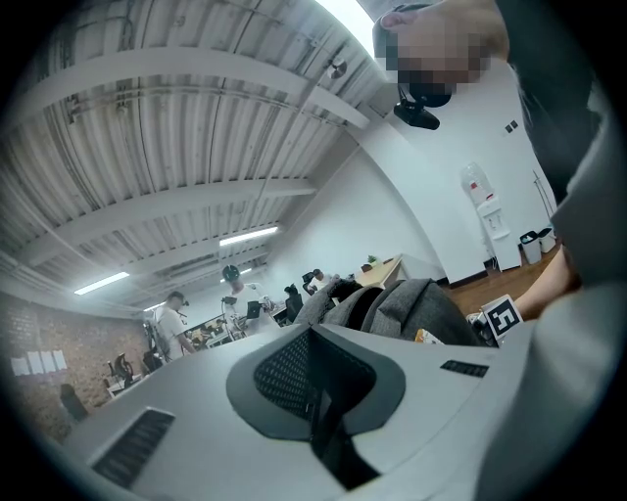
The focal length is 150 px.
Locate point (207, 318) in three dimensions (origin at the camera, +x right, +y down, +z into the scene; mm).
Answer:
(-3313, 2299, 3961)

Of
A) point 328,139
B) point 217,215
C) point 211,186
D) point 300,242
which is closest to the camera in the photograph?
point 211,186

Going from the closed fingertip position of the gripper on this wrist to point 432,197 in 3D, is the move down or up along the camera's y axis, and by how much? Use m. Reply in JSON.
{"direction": "up", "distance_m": 0.707}

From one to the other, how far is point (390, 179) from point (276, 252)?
3947mm

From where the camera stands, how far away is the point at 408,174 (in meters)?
1.653

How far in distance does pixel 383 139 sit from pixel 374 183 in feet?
2.369

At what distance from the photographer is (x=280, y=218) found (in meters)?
4.169

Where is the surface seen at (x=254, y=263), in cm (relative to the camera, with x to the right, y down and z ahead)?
(-194.9, 56.3, 500.3)

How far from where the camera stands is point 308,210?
3415 millimetres

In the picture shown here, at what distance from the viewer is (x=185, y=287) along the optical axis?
154.39 inches

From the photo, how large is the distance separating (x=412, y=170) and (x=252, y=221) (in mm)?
3385

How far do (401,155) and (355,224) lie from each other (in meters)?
1.424

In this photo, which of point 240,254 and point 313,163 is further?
point 240,254

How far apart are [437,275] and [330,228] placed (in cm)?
218.4

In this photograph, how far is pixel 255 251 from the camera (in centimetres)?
483.3

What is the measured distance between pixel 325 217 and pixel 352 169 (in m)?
1.126

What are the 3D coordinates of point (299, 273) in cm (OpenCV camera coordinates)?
(-30.8, 76.6, 433.2)

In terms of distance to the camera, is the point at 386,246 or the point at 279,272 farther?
the point at 279,272

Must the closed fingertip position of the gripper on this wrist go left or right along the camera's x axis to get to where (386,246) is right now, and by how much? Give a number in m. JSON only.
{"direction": "right", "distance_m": 1.343}

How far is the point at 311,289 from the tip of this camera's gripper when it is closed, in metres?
2.930

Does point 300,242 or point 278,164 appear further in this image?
point 300,242

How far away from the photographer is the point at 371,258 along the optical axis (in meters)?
2.635

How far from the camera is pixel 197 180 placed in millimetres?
1632

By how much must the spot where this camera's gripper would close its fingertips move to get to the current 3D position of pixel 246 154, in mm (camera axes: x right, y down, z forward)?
(-867, -1331, 1615)

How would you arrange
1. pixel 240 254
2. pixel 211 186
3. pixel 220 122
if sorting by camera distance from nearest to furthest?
pixel 220 122 < pixel 211 186 < pixel 240 254

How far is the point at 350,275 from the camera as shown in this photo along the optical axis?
2.578 metres

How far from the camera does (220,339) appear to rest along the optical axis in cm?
379.7
